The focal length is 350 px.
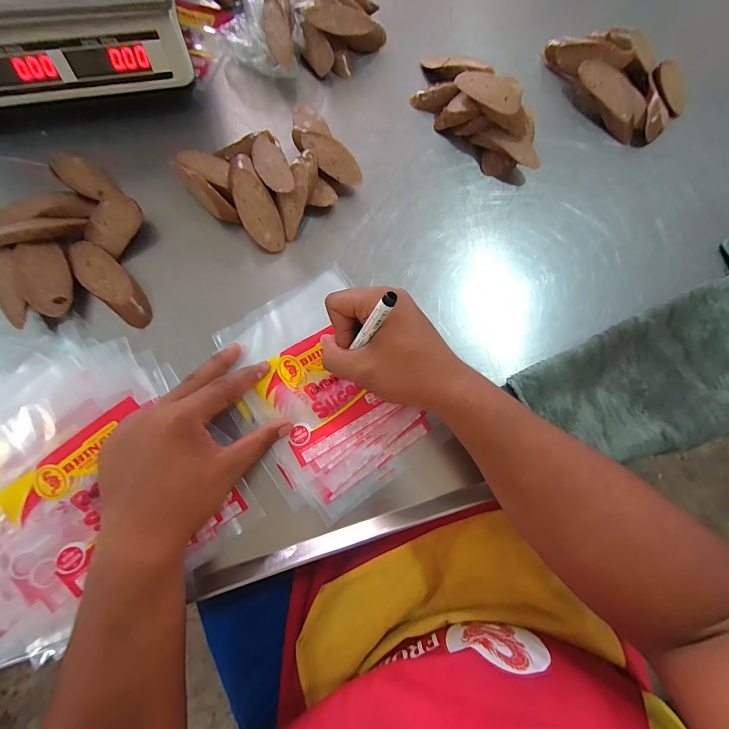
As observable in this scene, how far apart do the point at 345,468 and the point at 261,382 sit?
11.9cm

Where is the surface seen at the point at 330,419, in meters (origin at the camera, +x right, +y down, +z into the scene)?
(-0.034, 0.055, 0.350)

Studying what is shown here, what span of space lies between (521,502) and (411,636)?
19.4 centimetres

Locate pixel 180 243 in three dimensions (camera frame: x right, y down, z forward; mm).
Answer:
(-205, -134, 390)

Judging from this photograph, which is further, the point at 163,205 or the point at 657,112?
the point at 657,112

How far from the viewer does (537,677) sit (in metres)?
0.270

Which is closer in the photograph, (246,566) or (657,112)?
(246,566)

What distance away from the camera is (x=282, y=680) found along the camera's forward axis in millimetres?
348

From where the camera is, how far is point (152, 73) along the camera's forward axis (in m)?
0.395

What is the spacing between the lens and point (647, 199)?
450mm

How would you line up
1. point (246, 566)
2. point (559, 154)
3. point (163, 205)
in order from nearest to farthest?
point (246, 566)
point (163, 205)
point (559, 154)

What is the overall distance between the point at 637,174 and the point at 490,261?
25.0 centimetres

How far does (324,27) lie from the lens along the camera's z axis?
0.434m

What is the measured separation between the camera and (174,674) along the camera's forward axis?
0.265 metres

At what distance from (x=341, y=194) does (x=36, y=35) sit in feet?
1.075

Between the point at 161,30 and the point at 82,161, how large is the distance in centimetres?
16.1

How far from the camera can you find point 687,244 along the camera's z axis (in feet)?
1.429

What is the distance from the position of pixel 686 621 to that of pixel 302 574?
323 millimetres

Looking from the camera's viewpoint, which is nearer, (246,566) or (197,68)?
(246,566)

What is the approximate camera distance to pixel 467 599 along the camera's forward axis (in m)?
0.385

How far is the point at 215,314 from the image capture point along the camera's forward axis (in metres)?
0.371

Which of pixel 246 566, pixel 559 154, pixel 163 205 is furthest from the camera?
pixel 559 154

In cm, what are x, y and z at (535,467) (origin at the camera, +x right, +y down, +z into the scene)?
(13.6, 8.2, 28.0)
